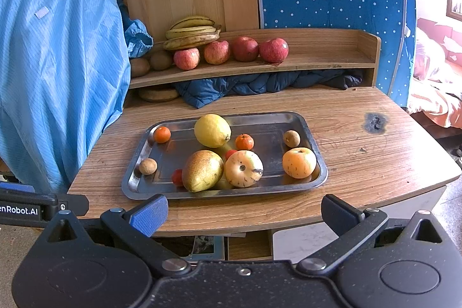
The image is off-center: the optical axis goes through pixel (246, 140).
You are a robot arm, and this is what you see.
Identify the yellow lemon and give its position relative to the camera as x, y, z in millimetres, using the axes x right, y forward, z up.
(-51, 381, 13)
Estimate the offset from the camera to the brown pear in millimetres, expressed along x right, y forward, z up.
(-53, 299, -40)
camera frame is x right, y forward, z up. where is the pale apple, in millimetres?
(-1, 309, -39)
